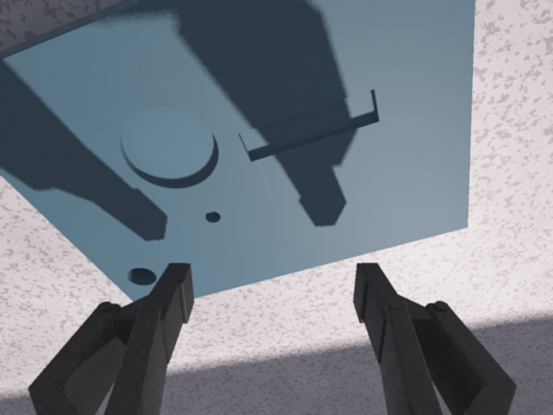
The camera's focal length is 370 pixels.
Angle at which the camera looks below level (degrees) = 48 deg
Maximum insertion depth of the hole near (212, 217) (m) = 0.004 m
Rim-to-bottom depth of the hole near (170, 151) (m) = 0.003 m
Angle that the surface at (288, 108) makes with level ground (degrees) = 0 deg
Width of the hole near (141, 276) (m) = 0.014 m
